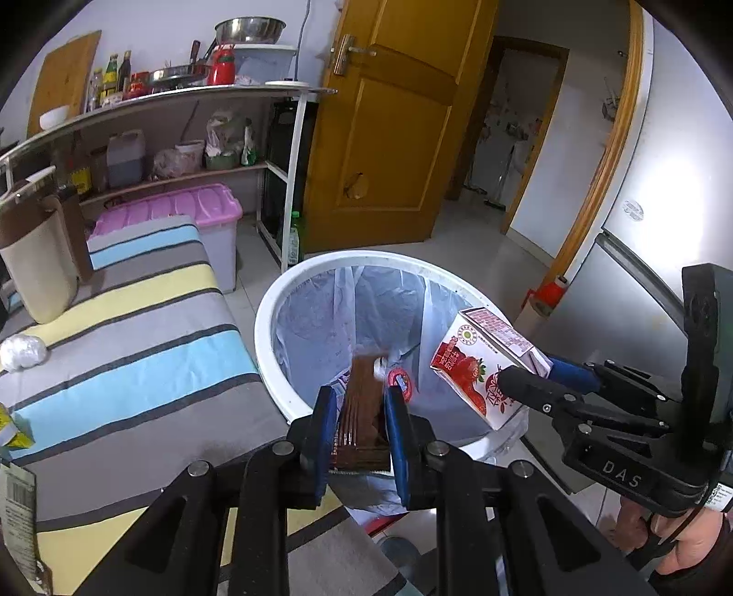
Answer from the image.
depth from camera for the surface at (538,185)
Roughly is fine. 1.83m
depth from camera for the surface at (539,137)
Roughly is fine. 1.61m
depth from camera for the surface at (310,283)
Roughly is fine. 0.28m
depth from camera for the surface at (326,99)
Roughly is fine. 0.79m
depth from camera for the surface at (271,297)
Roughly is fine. 0.23m
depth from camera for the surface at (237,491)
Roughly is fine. 0.06m
